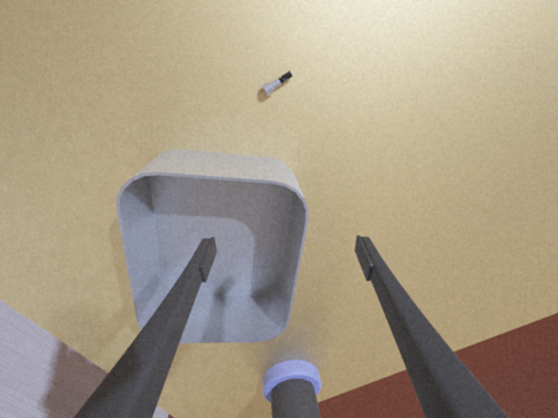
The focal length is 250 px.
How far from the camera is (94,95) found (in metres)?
0.205

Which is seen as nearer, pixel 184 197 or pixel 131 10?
pixel 131 10

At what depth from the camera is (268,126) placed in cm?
22.9

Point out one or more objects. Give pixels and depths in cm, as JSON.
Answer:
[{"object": "bolt", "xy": [276, 83], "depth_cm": 20.7}, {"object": "bin", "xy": [240, 229], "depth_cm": 27.0}]

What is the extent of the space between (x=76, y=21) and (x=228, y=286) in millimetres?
273

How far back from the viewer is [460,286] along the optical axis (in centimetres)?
34.7

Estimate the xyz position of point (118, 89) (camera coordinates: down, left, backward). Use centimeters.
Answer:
(-9.6, 12.9, -20.5)

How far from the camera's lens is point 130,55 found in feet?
0.641

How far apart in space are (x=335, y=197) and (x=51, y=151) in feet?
0.866

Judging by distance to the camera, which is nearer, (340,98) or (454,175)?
(340,98)

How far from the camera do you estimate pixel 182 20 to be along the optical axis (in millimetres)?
189

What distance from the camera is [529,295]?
0.370 metres

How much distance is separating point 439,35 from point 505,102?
9.6 centimetres

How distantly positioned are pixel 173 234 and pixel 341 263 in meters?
0.195

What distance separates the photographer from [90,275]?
282mm

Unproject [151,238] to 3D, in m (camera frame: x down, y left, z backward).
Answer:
(0.029, 0.126, -0.250)

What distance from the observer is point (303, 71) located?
21.2 cm

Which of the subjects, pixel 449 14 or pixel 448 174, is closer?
pixel 449 14
